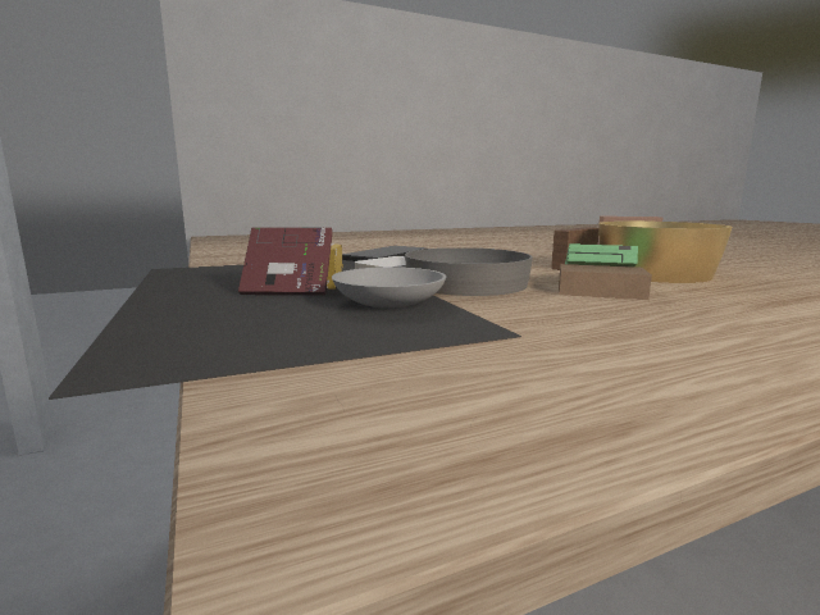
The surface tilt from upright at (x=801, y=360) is 90°.
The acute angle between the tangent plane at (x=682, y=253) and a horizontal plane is 80°.
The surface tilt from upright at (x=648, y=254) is 11°.
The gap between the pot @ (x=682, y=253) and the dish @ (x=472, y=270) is 4.7 inches.
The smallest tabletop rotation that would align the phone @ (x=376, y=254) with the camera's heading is 31°.
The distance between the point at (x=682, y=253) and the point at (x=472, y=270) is 9.9 inches.
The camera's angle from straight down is 76°.
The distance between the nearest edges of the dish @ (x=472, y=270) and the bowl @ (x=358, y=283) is 0.2 inches.
